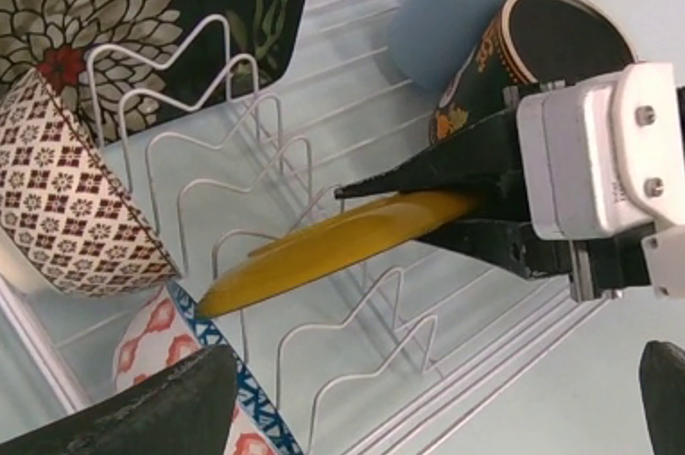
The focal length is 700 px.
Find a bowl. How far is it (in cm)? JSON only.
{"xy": [45, 210], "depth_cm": 28.3}
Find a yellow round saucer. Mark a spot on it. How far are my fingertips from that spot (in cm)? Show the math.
Where the fingertips would meet: at (435, 361), depth ≈ 14.9 cm
Yellow round saucer: at (372, 228), depth ≈ 27.1 cm
Ahead = object depth - fingertip depth = 27.1 - 14.9 = 12.2 cm
Right of the fingertips ≈ -2.6 cm
Down from the fingertips ≈ -3.7 cm
Total distance = √(ahead² + right² + down²) = √(12.2² + (-2.6)² + (-3.7)²) = 13.0 cm
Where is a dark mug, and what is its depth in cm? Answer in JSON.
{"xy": [547, 34], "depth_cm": 42.5}
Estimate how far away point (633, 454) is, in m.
0.502
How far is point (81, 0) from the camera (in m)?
0.329
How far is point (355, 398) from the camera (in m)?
0.430
